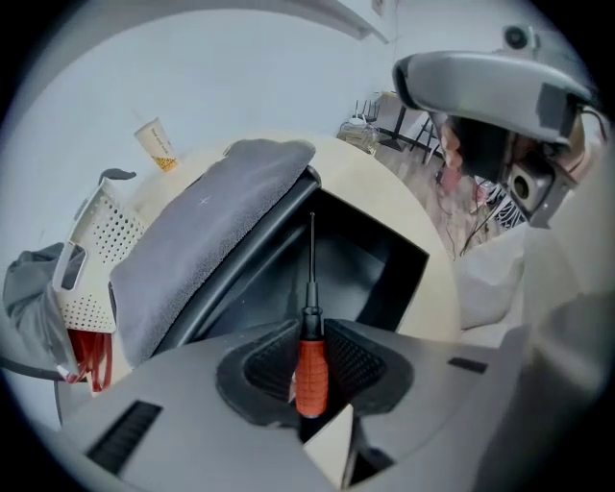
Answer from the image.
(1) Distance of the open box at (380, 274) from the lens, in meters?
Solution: 0.154 m
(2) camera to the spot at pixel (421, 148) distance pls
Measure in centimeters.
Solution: 161.2 cm
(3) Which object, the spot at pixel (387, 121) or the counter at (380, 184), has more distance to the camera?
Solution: The spot at pixel (387, 121)
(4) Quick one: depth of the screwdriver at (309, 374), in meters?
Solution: 0.097 m
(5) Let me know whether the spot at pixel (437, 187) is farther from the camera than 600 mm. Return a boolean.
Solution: True
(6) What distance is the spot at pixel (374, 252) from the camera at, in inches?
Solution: 6.2 in
